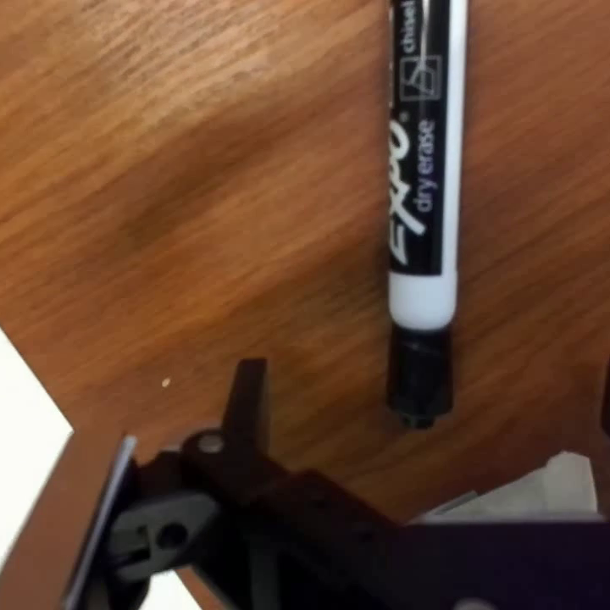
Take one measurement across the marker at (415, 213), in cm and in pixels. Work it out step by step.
True span ≈ 1.7 cm
Edge pixels: (389, 213), (459, 214)
Span in the image = √((459 − 389)² + (214 − 213)²) = 70 px
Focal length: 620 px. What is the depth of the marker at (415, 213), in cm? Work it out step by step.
Distance from the camera = focal length × true span / span in the image = 620 × 1.7 / 70 = 15.1 cm
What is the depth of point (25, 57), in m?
0.157
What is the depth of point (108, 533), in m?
0.094
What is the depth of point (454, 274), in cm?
15.5
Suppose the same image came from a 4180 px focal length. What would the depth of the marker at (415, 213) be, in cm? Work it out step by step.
Distance from the camera = focal length × true span / span in the image = 4180 × 1.7 / 70 = 101.5 cm
